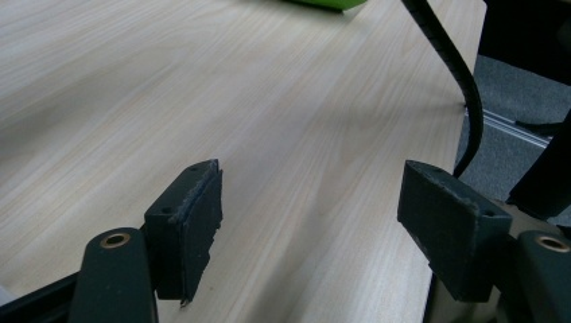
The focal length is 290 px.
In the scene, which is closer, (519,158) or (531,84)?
(519,158)

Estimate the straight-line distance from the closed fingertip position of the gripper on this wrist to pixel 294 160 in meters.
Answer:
0.08

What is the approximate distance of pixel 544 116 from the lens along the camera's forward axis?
4.058 feet

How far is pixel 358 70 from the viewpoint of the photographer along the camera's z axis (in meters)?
0.26

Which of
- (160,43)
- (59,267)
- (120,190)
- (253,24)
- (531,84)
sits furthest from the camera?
(531,84)

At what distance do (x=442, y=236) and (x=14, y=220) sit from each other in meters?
0.20

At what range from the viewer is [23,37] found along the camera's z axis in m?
0.24

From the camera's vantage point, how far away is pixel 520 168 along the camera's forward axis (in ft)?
3.44

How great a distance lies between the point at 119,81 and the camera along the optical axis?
219mm

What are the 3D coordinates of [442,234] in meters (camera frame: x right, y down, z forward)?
(0.044, 0.020, 0.081)

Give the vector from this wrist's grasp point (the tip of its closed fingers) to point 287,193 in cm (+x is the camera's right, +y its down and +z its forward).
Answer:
(-0.8, 1.2, 6.6)

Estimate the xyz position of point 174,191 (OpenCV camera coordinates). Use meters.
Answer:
(-0.031, 0.008, 0.081)

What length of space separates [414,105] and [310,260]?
0.521ft

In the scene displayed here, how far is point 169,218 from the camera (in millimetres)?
69

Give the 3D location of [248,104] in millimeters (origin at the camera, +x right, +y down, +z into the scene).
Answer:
(-28, -43, 220)

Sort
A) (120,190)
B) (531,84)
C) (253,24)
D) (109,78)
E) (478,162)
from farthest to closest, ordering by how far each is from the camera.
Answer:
(531,84) > (478,162) > (253,24) > (109,78) > (120,190)

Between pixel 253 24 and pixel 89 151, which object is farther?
pixel 253 24

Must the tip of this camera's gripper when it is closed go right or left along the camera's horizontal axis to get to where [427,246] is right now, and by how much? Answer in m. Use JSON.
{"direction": "right", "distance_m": 0.033}

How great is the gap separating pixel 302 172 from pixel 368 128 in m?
0.07

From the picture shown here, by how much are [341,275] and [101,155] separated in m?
0.16

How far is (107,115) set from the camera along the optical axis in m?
0.20

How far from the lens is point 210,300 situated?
0.14 metres

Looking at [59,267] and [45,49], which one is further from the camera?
[45,49]

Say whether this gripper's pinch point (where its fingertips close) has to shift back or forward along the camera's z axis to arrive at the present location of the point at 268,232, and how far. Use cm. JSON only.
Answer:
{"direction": "forward", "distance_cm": 5.1}

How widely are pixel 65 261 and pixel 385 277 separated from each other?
0.16 meters

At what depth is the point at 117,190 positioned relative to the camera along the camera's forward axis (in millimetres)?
168

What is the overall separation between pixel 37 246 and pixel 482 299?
0.19 meters
